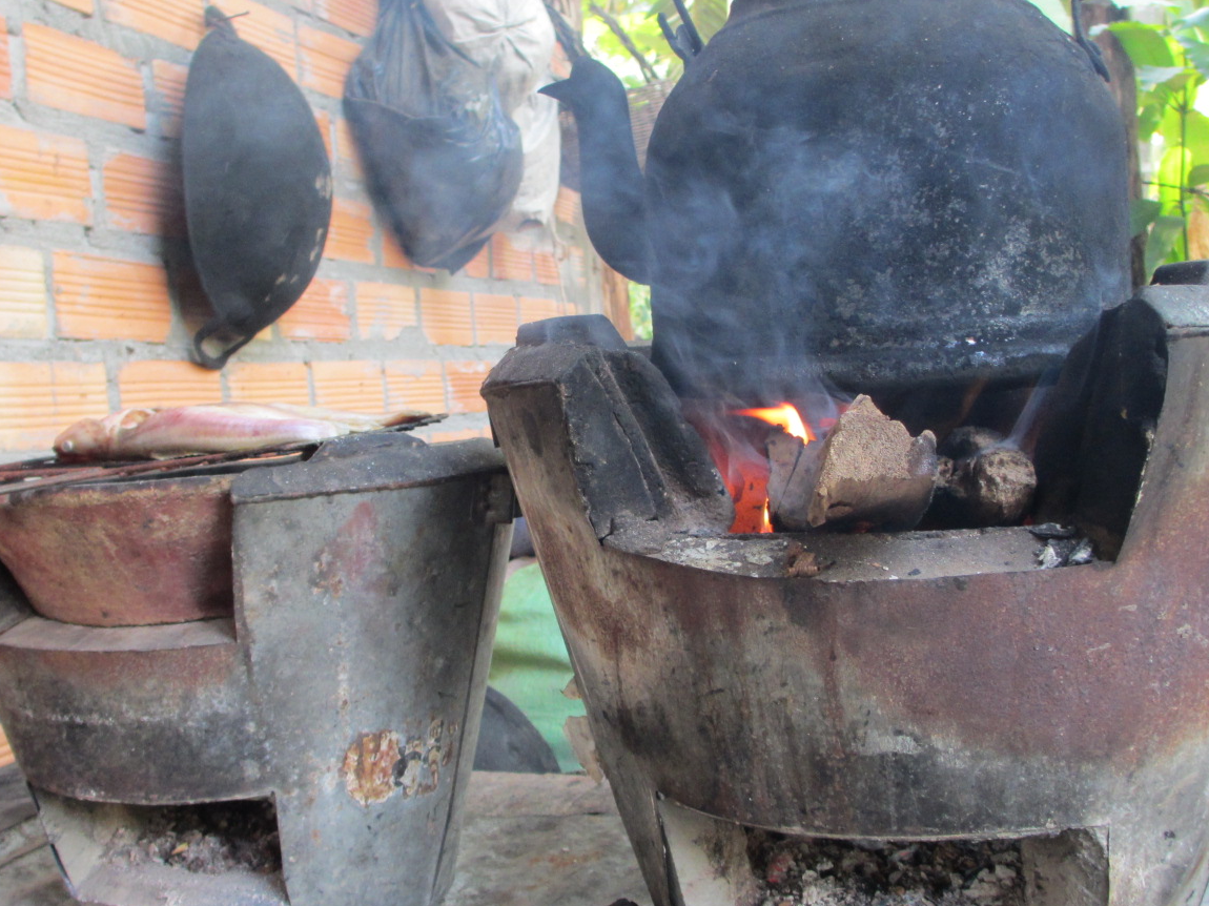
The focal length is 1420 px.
How far is the large black pot at column 884, row 172 located from the white plastic bag at column 489, row 37?
The distance separating the large black pot at column 884, row 172 and the white plastic bag at column 489, row 37 is roughly 30.4 inches.
Work out how far the white plastic bag at column 489, row 37 is from the camera's viewpoint.
The white plastic bag at column 489, row 37 lies at roughly 55.9 inches from the camera.
What is the distance between the camera and the large black pot?
In camera coordinates, the large black pot has a depth of 29.2 inches.
Estimate depth: point column 422, row 861.
In camera coordinates, point column 422, row 861 has a depth of 33.0 inches.
